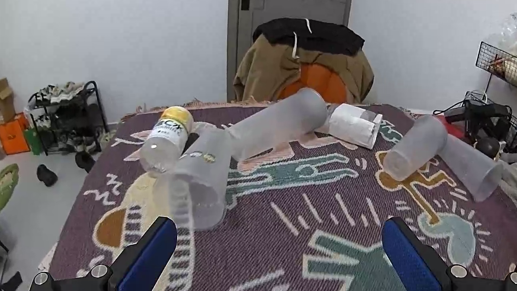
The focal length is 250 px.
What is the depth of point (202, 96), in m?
1.732
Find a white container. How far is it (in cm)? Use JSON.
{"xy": [162, 149], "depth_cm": 32.7}
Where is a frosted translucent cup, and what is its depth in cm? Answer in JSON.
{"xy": [480, 172], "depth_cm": 32.1}
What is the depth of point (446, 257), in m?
0.251
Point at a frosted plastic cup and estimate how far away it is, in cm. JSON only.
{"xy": [296, 115], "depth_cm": 43.5}
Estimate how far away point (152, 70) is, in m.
1.515
